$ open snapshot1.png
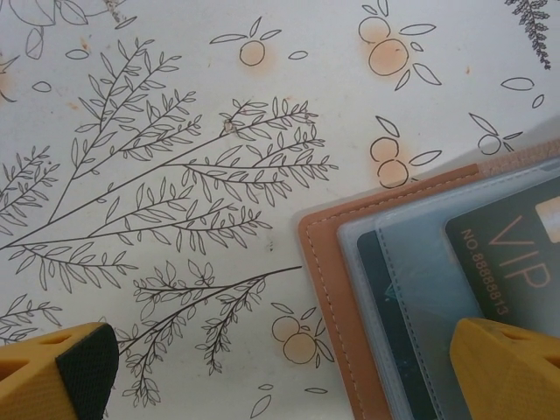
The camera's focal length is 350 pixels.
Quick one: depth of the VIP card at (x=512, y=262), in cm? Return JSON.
{"value_cm": 9.3}
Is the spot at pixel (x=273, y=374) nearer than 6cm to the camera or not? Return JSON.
{"value": false}
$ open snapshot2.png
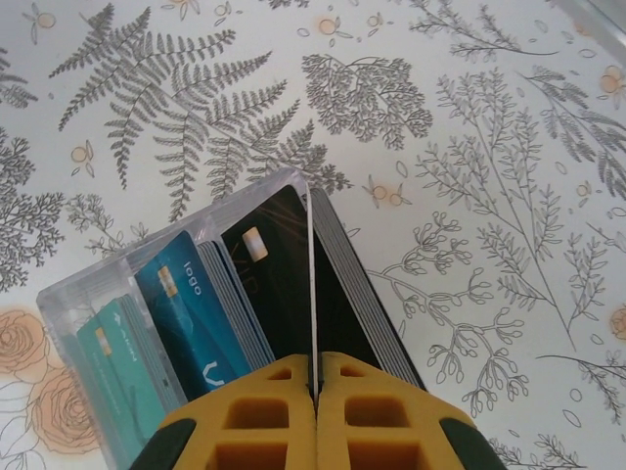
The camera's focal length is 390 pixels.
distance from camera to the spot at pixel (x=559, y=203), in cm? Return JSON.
{"value_cm": 20.7}
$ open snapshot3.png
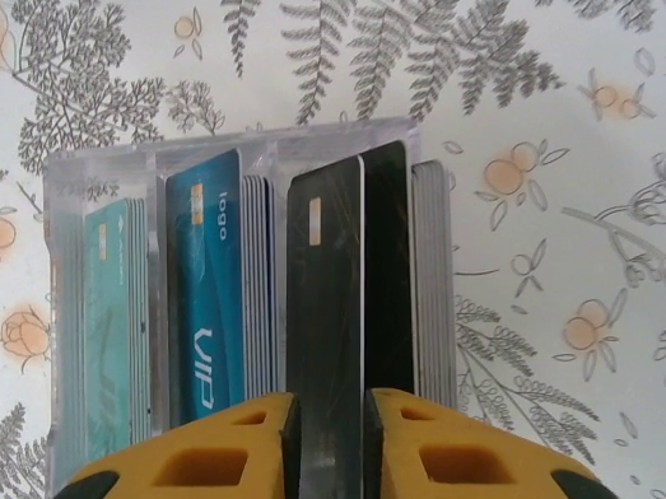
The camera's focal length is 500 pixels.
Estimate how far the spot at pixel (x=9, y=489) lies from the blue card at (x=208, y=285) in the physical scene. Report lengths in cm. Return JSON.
{"value_cm": 12.8}
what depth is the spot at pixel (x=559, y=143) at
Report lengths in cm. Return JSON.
{"value_cm": 16.9}
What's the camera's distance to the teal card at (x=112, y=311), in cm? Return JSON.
{"value_cm": 14.0}
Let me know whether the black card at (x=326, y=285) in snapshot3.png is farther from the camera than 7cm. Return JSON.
{"value": true}
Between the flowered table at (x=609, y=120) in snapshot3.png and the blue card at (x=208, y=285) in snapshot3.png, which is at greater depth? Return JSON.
{"value": "flowered table"}
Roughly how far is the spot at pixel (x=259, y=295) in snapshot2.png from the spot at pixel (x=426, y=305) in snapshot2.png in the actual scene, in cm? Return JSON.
{"value_cm": 10.6}
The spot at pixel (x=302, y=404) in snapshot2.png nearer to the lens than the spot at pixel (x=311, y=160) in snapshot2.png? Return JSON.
{"value": true}
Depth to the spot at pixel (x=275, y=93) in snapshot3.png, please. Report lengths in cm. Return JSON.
{"value_cm": 17.7}
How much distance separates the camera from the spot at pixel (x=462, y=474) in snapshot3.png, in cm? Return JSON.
{"value_cm": 7.4}
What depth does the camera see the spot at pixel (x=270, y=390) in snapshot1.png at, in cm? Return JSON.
{"value_cm": 10.8}
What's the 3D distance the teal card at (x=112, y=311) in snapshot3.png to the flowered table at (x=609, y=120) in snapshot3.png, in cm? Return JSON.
{"value_cm": 16.9}
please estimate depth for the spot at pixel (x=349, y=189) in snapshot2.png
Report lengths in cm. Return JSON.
{"value_cm": 19.7}
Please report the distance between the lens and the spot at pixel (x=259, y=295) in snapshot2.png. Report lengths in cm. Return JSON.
{"value_cm": 11.7}
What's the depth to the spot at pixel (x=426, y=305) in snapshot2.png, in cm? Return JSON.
{"value_cm": 19.2}
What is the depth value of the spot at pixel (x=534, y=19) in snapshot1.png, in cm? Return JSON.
{"value_cm": 10.7}
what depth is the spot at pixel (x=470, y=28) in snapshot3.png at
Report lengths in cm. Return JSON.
{"value_cm": 17.2}
